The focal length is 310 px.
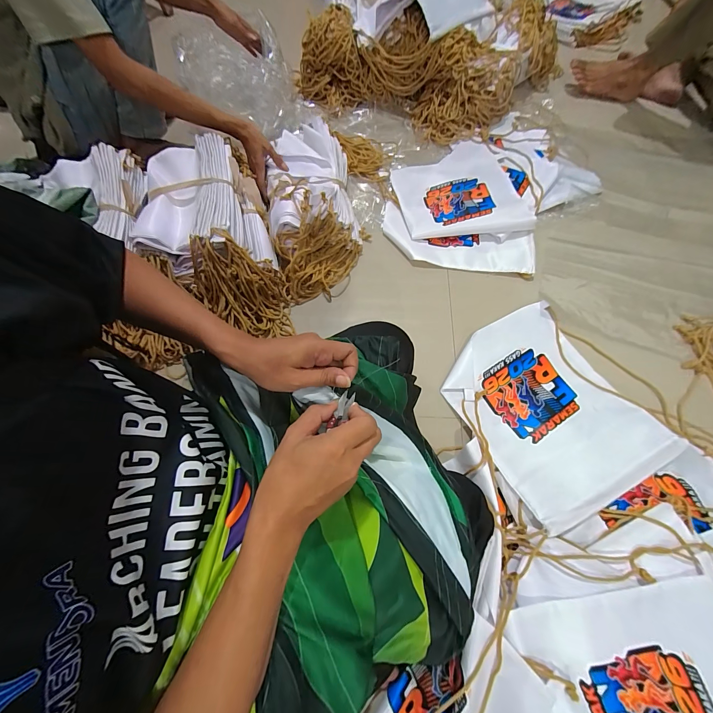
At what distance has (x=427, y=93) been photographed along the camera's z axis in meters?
0.937

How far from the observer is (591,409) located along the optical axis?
2.019 ft

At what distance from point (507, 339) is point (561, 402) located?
0.550 feet

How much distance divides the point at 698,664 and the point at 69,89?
1.532 meters

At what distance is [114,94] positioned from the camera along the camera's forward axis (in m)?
0.716

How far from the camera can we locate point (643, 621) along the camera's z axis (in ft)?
1.484

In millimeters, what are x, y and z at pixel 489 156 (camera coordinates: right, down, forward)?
(389, -587, 912)

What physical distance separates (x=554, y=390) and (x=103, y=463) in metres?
0.738

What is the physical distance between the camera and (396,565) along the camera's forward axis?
402mm

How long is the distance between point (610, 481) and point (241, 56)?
1.420 m

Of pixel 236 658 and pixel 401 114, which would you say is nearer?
pixel 236 658

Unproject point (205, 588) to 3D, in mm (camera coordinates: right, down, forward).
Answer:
(-143, 221, 296)

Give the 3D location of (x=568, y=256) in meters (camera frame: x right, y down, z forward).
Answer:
(0.536, -0.252, 0.787)

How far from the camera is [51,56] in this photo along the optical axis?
2.095 feet

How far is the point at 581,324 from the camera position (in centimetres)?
72.5

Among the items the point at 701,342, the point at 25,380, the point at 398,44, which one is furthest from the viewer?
the point at 398,44

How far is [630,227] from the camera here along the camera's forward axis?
0.790m

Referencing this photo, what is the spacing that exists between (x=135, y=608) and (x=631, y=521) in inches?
26.52

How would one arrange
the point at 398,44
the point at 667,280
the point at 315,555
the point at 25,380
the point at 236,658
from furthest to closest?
1. the point at 398,44
2. the point at 667,280
3. the point at 315,555
4. the point at 236,658
5. the point at 25,380

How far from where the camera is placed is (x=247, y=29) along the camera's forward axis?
2.798ft

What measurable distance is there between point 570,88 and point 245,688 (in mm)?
1649

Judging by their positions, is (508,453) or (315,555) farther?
(508,453)
